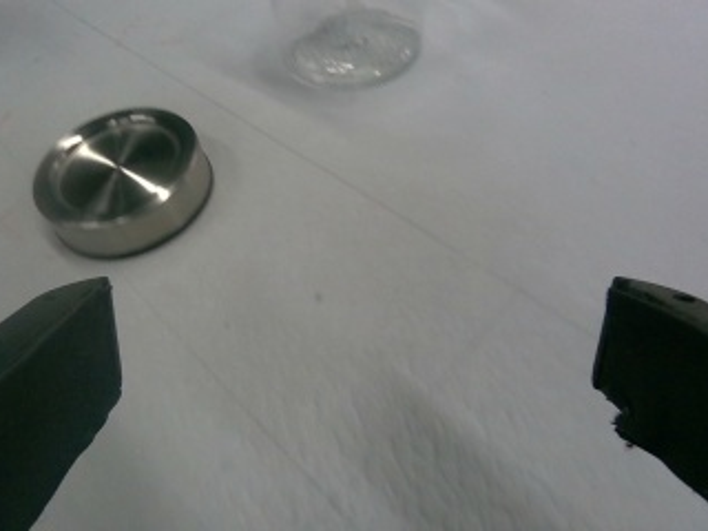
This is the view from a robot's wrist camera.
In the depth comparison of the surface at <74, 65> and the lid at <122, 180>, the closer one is the lid at <122, 180>.
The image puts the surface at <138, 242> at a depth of 182 mm.
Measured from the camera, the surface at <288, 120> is 229 mm away.
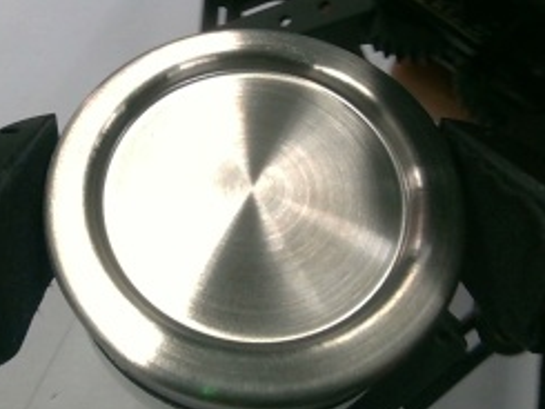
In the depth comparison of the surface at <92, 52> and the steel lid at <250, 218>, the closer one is the steel lid at <250, 218>.
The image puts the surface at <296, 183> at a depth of 86 mm.
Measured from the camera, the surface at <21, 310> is 80 mm away.
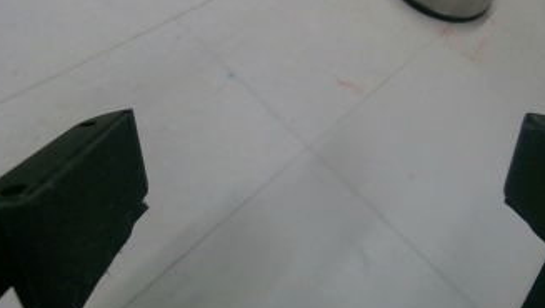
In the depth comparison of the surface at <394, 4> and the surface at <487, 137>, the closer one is the surface at <487, 137>.
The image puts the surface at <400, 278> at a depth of 136 mm.
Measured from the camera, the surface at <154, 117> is 154 mm away.
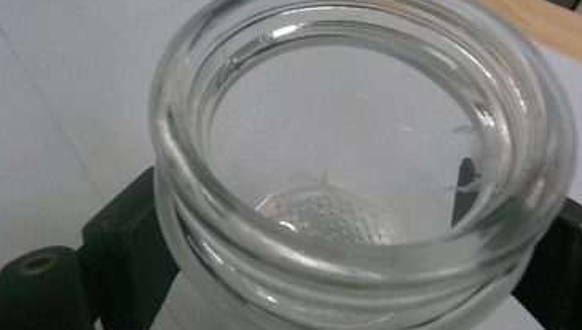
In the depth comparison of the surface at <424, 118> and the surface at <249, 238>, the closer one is the surface at <249, 238>.
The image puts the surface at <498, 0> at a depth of 300 mm.
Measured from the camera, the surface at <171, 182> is 75 mm away.
